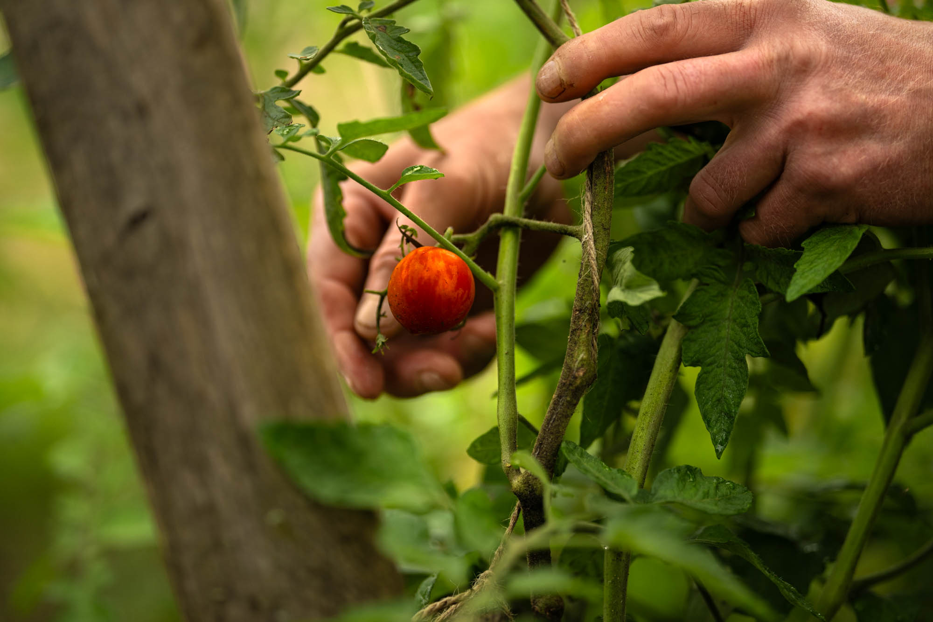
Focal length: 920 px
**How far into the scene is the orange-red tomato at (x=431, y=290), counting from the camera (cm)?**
Looks like 31.7 centimetres.

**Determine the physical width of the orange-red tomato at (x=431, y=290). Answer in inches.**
Approximately 1.2 inches.

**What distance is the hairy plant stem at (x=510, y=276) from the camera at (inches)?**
Approximately 12.8 inches.

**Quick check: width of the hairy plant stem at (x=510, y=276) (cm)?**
That'd be about 0.6 centimetres.

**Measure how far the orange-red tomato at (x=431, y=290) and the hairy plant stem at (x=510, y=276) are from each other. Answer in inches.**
1.2 inches or so.

